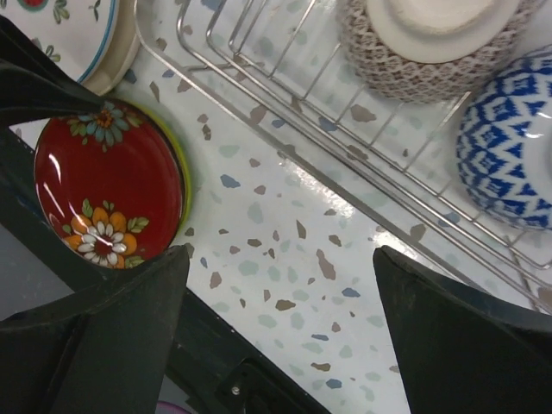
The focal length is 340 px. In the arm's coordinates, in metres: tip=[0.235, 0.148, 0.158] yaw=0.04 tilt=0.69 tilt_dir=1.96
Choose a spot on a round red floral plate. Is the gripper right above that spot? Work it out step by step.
Round red floral plate: pixel (112, 177)
Going straight down, the gripper lands at: (328, 195)
Error right in the picture ≈ -0.203 m
Error up in the picture ≈ 0.010 m
Picture right, in the arm's axes = (cos(yaw), sin(yaw)) = (cos(0.04), sin(0.04)) = (0.999, 0.040)
Picture up, in the arm's axes = (-sin(yaw), cos(yaw)) = (-0.040, 0.999)
Move = error right * picture right + error up * picture up = -0.203 * (0.999, 0.040) + 0.010 * (-0.040, 0.999) = (-0.203, 0.002) m
New position = tip + move = (0.235, 0.148) + (-0.203, 0.002) = (0.032, 0.150) m
Distance to move = sqrt((-0.203)^2 + 0.002^2) = 0.203 m
Lined up (within 0.02 m)? 0.203 >= 0.02, so no
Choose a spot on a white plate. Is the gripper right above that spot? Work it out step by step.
White plate: pixel (72, 30)
Going straight down, the gripper lands at: (328, 195)
Error right in the picture ≈ -0.226 m
Error up in the picture ≈ 0.139 m
Picture right, in the arm's axes = (cos(yaw), sin(yaw)) = (cos(0.04), sin(0.04)) = (0.999, 0.040)
Picture up, in the arm's axes = (-sin(yaw), cos(yaw)) = (-0.040, 0.999)
Move = error right * picture right + error up * picture up = -0.226 * (0.999, 0.040) + 0.139 * (-0.040, 0.999) = (-0.231, 0.130) m
New position = tip + move = (0.235, 0.148) + (-0.231, 0.130) = (0.004, 0.278) m
Distance to move = sqrt((-0.231)^2 + 0.130^2) = 0.265 m
Lined up (within 0.02 m)? 0.265 >= 0.02, so no
